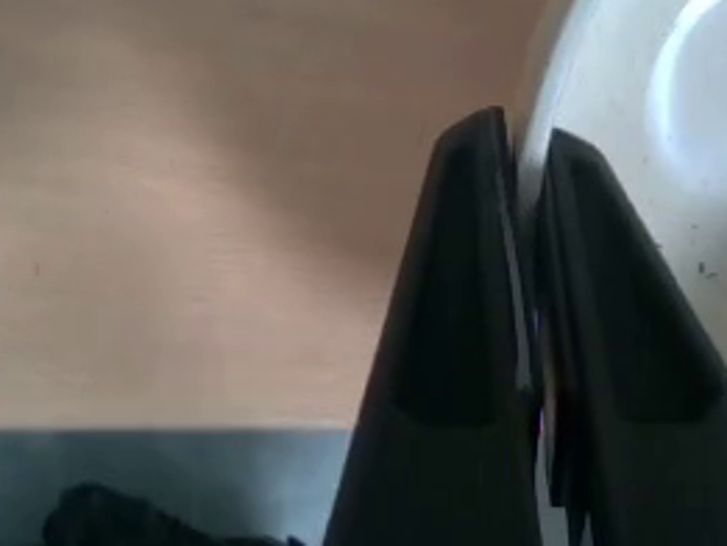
### I'm wondering how far the spot at (711, 68) is from the spot at (469, 4).
1: 4.6 centimetres
2: 2.2 centimetres
3: 3.2 centimetres
4: 6.7 centimetres
1

### I'm wondering how far the spot at (720, 84) is from the spot at (711, 121). Report lengths in cm.
0.7 centimetres

### Distance of the spot at (711, 68) from the lens?
1: 15.8 centimetres
2: 32.0 centimetres
1

### How far is the spot at (711, 121) from where the picture was taken?
1: 44.5 centimetres
2: 9.8 centimetres
3: 26.9 centimetres
4: 16.2 centimetres
4

### Estimate the distance between the camera and the spot at (469, 4).
1: 24.4 centimetres
2: 15.5 centimetres
3: 38.5 centimetres
4: 60.7 centimetres
2

### If I'm looking through this camera, how far away is the spot at (720, 84)?
1: 16.0 centimetres
2: 24.0 centimetres
3: 54.2 centimetres
4: 36.0 centimetres
1

